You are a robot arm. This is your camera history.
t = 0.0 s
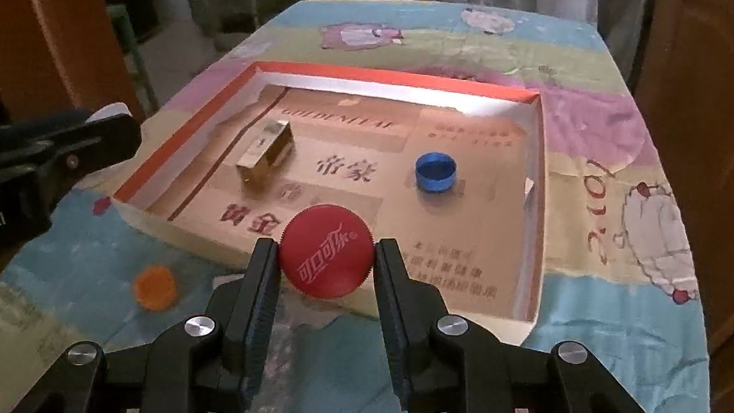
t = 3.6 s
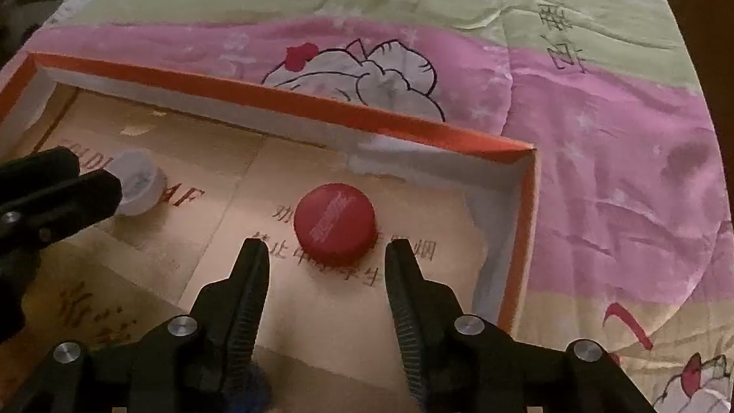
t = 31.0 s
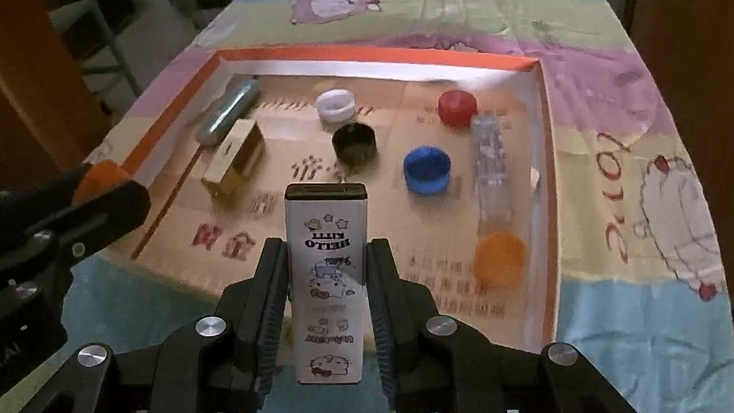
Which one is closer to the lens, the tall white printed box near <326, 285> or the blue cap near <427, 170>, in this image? Looks like the tall white printed box.
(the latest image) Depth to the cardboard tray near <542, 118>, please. It's 250 millimeters away.
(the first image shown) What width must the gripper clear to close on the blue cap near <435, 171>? It's about 31 millimeters across.
